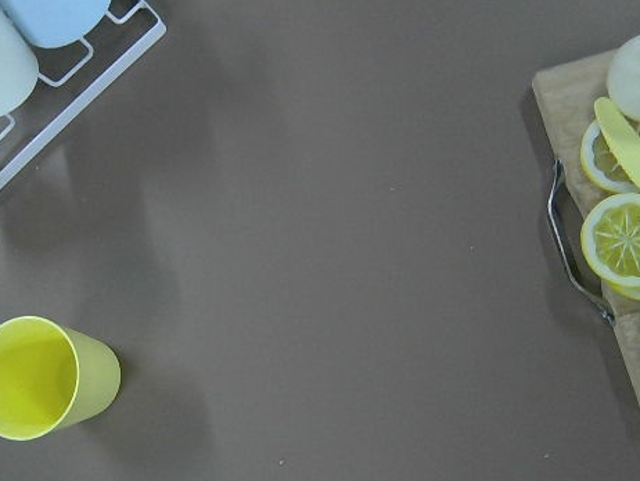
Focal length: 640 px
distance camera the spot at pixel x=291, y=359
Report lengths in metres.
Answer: The image puts the spot at pixel x=291, y=359 at a depth of 0.454 m.
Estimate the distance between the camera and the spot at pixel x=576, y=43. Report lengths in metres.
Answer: From the lens, the spot at pixel x=576, y=43 is about 0.475 m away.
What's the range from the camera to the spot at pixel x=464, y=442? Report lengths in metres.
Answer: The image puts the spot at pixel x=464, y=442 at a depth of 0.426 m.
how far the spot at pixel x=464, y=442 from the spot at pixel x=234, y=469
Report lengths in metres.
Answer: The estimated distance from the spot at pixel x=234, y=469 to the spot at pixel x=464, y=442 is 0.158 m.
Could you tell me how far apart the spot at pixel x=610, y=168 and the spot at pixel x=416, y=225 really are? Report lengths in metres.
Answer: Straight-line distance, the spot at pixel x=610, y=168 to the spot at pixel x=416, y=225: 0.130 m.
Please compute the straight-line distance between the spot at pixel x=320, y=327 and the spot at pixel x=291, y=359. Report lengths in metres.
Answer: The Euclidean distance from the spot at pixel x=320, y=327 to the spot at pixel x=291, y=359 measures 0.031 m.
